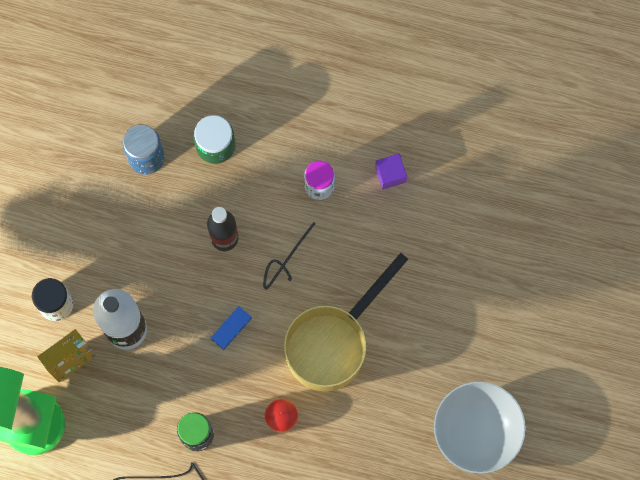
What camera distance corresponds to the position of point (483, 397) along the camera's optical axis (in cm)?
397.1

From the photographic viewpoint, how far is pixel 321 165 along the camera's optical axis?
157.04 inches

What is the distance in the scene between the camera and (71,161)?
4.098 meters

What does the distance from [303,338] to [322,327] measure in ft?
0.154

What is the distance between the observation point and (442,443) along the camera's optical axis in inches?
154.93

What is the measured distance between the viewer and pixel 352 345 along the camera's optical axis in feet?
13.159

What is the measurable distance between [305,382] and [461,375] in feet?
1.116

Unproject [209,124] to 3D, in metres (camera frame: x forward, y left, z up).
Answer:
(4.012, 0.235, 0.245)

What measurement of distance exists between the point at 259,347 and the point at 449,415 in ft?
1.400

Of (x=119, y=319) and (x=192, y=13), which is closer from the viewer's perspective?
(x=119, y=319)

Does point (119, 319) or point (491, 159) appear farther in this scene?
point (491, 159)

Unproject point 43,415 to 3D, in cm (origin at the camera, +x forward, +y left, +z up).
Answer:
(384.8, 56.3, -35.7)

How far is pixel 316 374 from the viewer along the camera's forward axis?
3.998 meters

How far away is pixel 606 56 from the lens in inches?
163.29

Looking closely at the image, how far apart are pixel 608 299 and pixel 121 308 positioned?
3.445ft

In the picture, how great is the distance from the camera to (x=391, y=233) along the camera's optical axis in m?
4.065
